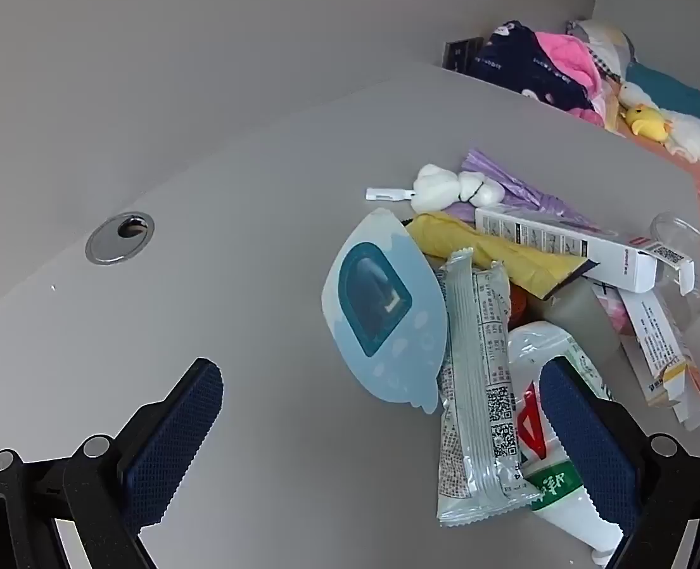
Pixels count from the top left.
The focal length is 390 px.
Prompt: How far back from the lens is the point at (382, 316)?
Response: ~190 mm.

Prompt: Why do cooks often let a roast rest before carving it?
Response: So it keeps its juices

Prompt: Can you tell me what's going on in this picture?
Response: A gripper with two dark padded fingers is over a grey surface where packets, boxes and other small items are piled on the right, with fabric and soft toys in the background.

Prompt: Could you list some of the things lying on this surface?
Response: Wrappers, boxes, a tube, a light blue item

Prompt: Please tell me the depth of the spot at pixel (595, 35) as seen from the camera.
Response: ~1361 mm.

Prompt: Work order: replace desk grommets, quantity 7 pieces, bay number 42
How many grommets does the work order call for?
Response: 7 pieces

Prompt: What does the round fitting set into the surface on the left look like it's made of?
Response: Shiny metal

Prompt: How far is the long white box at (578, 246) from me, looking through this camera?
Response: ~202 mm.

